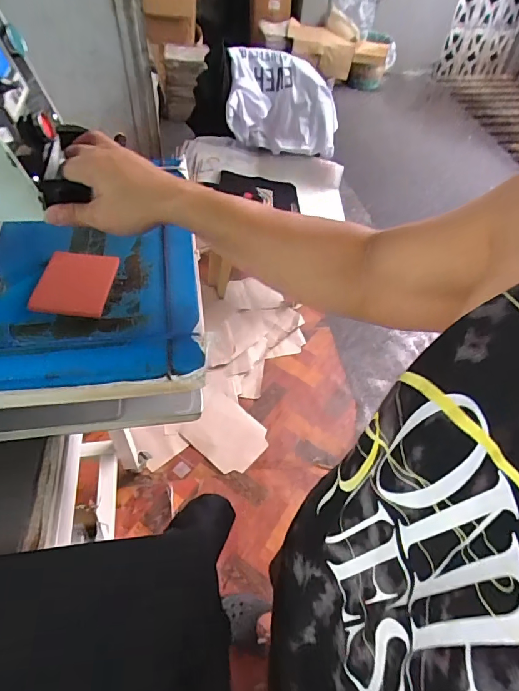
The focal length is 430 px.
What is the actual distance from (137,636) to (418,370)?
38.2 cm

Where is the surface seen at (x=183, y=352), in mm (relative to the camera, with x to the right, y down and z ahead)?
(-80, 8, 452)

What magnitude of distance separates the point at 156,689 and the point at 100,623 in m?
0.080

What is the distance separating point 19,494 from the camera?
0.553m

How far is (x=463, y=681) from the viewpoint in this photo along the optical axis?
0.179m

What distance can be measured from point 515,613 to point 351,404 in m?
1.438

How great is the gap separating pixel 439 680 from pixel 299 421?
4.384ft

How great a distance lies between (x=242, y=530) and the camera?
1253mm

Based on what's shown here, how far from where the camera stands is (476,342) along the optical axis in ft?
0.774

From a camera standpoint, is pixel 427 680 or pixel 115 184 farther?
pixel 115 184

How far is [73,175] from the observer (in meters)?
0.417

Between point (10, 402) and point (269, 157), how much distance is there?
4.570ft

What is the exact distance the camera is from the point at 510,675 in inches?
6.43

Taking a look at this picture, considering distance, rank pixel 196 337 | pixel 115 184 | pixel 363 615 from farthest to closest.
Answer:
1. pixel 196 337
2. pixel 115 184
3. pixel 363 615

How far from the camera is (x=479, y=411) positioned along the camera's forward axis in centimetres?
21.6

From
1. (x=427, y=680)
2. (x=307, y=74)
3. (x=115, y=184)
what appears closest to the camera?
(x=427, y=680)

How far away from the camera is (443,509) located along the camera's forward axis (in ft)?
0.754

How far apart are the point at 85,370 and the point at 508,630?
0.390 m

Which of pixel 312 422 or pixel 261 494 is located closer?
pixel 261 494

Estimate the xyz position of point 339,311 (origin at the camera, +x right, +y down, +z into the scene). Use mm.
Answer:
(84, -36, 449)

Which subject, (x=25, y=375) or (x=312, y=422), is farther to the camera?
(x=312, y=422)

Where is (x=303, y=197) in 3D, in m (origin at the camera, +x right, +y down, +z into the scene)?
(0.167, -0.559, 1.626)

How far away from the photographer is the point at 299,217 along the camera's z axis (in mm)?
431
